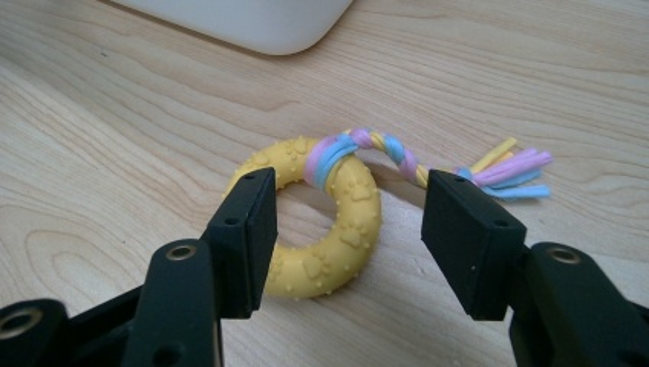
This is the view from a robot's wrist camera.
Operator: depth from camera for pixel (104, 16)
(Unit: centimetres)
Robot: 23.6 cm
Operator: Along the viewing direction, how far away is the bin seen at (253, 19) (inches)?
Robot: 6.6 in
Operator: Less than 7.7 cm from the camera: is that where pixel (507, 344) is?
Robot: no
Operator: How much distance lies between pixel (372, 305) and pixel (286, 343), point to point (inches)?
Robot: 1.5 in
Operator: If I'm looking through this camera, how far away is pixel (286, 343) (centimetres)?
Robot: 13.1 cm
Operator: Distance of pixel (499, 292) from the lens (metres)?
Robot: 0.076 m
